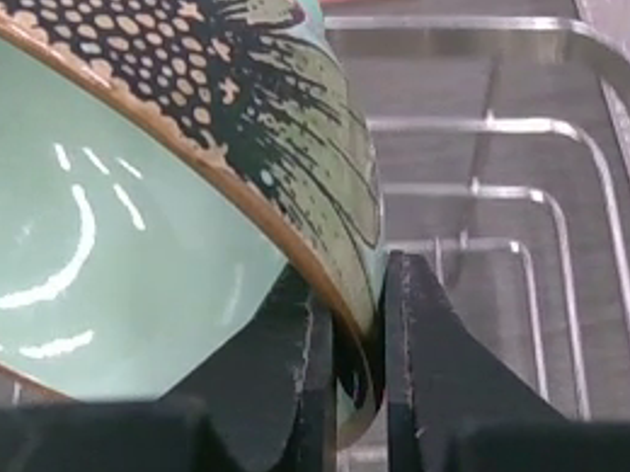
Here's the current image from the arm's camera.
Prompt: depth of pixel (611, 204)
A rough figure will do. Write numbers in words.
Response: thirty-two centimetres

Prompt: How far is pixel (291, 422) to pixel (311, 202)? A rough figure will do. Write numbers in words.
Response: three centimetres

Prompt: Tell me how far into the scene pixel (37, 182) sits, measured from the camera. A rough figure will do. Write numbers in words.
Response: nineteen centimetres

